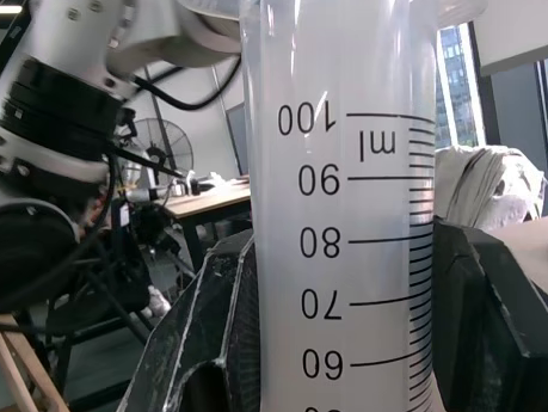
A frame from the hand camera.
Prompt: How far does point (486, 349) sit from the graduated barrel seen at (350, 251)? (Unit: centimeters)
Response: 2.4 cm

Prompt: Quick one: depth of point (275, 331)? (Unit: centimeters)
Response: 8.0 cm

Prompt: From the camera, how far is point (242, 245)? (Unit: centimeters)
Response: 8.3 cm

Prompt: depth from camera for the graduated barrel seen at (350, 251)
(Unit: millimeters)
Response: 75 mm

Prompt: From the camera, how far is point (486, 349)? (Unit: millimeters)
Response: 64 mm

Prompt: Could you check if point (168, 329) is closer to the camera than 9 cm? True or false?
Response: True

